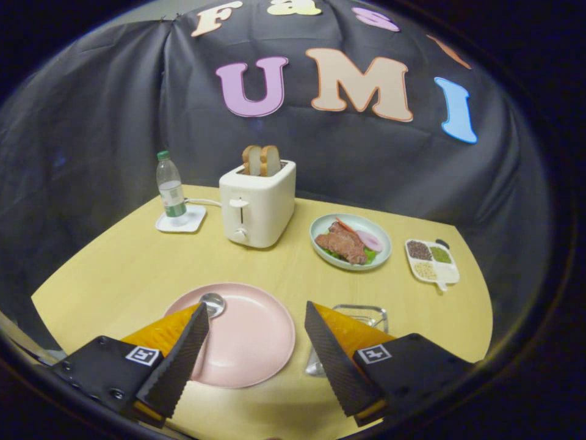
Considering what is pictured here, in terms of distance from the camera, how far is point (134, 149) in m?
0.619

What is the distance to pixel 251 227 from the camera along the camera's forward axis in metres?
0.393

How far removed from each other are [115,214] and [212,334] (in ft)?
2.748

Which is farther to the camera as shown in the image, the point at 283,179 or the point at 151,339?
the point at 283,179

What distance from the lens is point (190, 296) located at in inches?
10.66

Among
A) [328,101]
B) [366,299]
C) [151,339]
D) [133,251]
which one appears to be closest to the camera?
[151,339]

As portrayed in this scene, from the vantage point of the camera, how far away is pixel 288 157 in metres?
0.680

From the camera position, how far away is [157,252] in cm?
37.6

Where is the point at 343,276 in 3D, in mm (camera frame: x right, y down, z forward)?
(103, 126, 374)

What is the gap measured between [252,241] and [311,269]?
0.138m

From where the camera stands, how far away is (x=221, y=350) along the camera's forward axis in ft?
0.699

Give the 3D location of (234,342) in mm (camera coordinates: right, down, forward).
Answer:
(-78, 204, 229)

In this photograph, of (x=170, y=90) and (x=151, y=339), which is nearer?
(x=151, y=339)

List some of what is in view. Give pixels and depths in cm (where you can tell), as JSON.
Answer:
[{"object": "small divided dish", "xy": [431, 260], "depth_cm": 39.0}, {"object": "water bottle", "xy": [170, 186]}, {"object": "wire cutlery holder", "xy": [364, 316]}, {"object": "white toaster", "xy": [257, 205], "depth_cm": 36.6}, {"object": "round pink plate", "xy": [245, 336], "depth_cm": 24.1}]

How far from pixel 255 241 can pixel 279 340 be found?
235 mm

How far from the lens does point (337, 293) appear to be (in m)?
0.336

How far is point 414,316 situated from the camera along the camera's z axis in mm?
281

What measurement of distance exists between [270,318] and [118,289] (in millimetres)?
316
